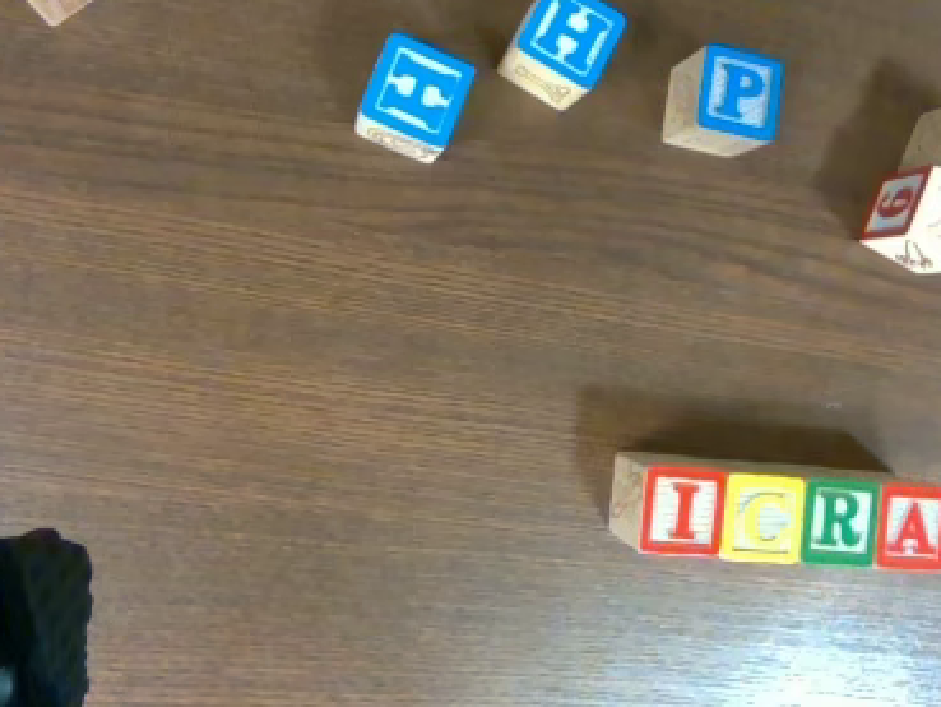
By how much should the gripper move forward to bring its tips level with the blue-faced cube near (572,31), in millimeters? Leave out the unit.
217
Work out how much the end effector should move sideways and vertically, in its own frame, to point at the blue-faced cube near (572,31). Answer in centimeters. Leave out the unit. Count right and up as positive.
[2.6, 2.4]
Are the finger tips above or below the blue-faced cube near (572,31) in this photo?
below
